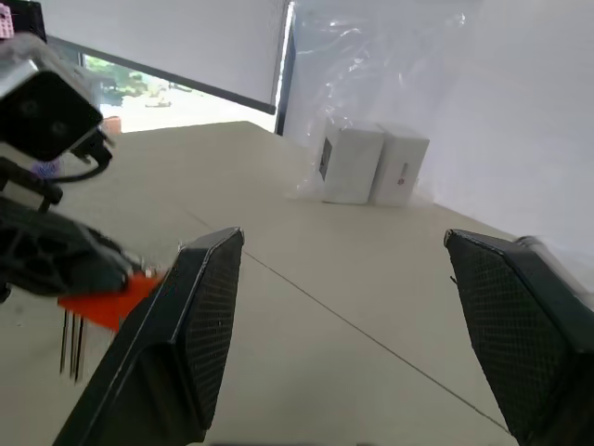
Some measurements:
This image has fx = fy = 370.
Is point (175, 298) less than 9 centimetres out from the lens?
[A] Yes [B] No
[A] Yes
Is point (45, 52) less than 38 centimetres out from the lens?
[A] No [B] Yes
[B] Yes
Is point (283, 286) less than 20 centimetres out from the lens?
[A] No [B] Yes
[A] No
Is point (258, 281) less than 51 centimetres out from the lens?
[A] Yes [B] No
[A] Yes
